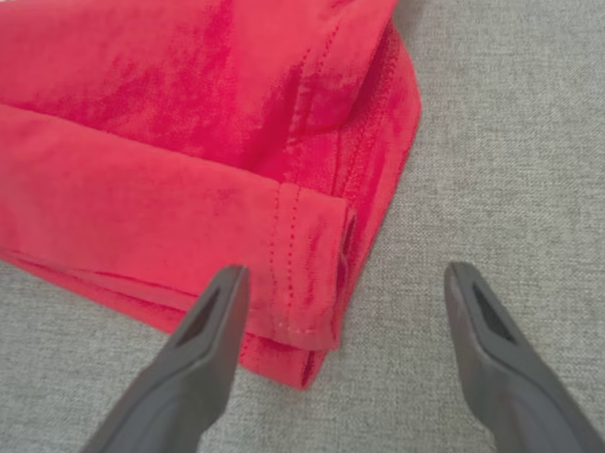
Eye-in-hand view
[request] How far back from the lens is point (358, 136)?
[reply] 156 mm
[request] How far back from the lens is point (383, 97)?
[reply] 159 mm
[request] How far back from the lens is point (391, 311)?
[reply] 131 mm
[request] How far back from the lens is point (485, 25)?
[reply] 180 mm
[request] How far back from the lens is point (332, 371)?
[reply] 126 mm
[request] How far back from the lens is point (442, 72)?
[reply] 171 mm
